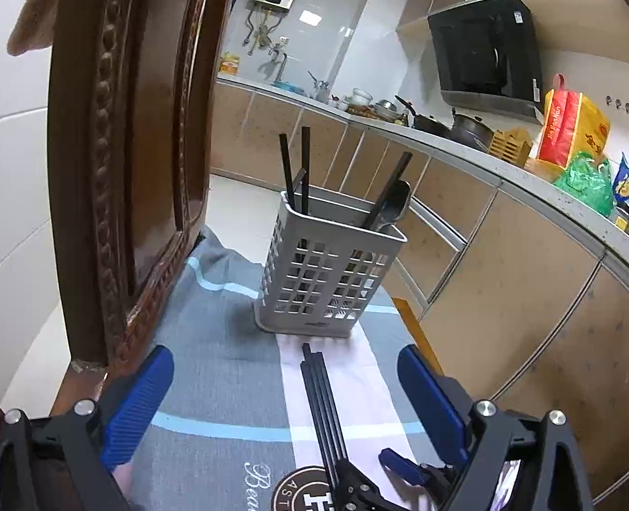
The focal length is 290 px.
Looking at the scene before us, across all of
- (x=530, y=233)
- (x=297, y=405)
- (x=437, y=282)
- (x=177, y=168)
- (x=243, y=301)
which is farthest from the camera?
(x=437, y=282)

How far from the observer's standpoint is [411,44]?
1.89 m

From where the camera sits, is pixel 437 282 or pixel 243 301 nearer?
pixel 243 301

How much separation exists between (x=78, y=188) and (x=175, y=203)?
0.520 feet

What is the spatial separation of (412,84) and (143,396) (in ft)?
8.62

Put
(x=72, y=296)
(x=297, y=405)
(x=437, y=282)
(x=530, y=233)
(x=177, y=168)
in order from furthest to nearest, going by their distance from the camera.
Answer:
(x=437, y=282) > (x=530, y=233) > (x=297, y=405) > (x=177, y=168) > (x=72, y=296)

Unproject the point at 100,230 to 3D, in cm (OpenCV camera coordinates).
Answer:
(-10.5, -1.4, 11.5)

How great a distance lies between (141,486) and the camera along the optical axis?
5.20 inches

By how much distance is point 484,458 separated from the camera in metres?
0.05

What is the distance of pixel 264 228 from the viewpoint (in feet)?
5.33

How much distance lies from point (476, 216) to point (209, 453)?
89.2 centimetres

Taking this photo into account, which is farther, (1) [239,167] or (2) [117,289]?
(1) [239,167]

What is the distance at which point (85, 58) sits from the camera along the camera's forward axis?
72 mm

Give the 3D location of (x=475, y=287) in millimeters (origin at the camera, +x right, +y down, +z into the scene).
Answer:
(468, 86, 744)

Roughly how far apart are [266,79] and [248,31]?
51.9 cm

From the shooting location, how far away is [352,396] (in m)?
0.30

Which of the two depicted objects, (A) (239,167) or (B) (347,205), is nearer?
(B) (347,205)

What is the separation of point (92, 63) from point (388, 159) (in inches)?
57.84

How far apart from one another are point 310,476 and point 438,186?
3.364ft

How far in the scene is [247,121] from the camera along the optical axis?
1.97 meters

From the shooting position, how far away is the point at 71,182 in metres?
0.09

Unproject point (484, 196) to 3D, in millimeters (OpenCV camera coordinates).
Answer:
(528, -186, 773)

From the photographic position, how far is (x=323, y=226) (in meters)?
0.28
